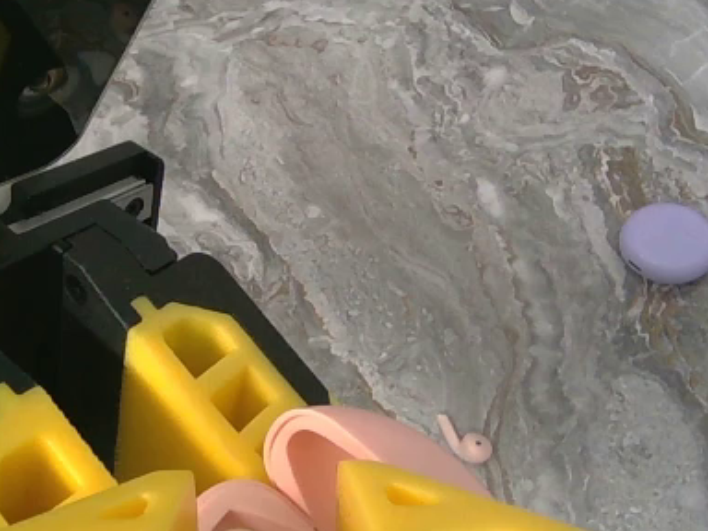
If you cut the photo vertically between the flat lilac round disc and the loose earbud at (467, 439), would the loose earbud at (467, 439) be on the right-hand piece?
no
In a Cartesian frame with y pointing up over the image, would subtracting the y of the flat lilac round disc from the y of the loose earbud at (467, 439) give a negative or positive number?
negative
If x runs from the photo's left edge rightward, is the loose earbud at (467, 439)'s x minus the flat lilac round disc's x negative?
yes
